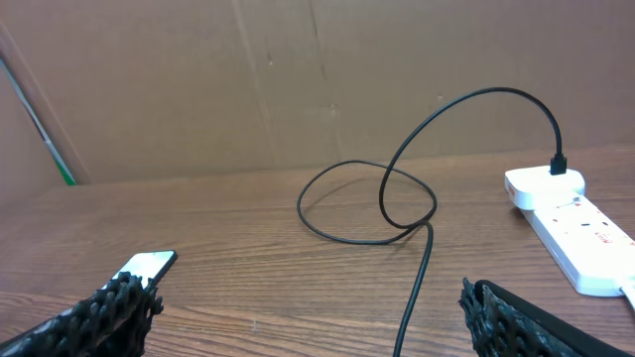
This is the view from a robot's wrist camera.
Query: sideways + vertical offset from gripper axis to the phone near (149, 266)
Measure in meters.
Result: 0.233 to the left, then 0.228 down
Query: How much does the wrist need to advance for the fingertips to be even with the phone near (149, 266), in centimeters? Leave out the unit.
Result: 28.1
